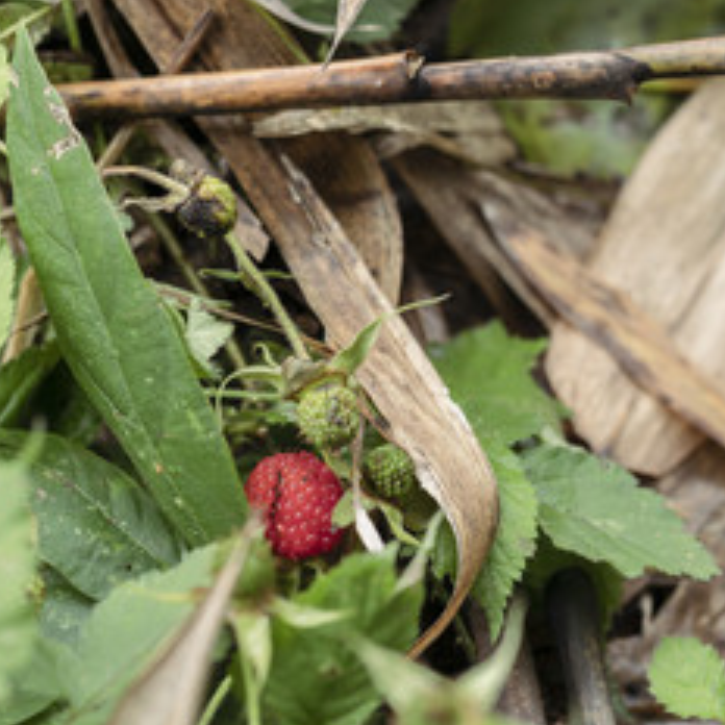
<question>Length of the straight line joining the red wild strawberry located at 295,504 and the berry stem located at 267,298? Answer in cm. Digits only.</question>
<answer>3.8</answer>
<question>please estimate depth for the broad green leaf located at 114,317
Answer in cm. Digits only.</question>
<answer>24.2</answer>
<question>The spot at 707,604 from the broad green leaf located at 114,317, distance? Answer in cm. Digits only.</question>
<answer>10.5</answer>
<question>Say the depth of the berry stem located at 267,298. Answer in cm. Digits only.</question>
<answer>26.2</answer>
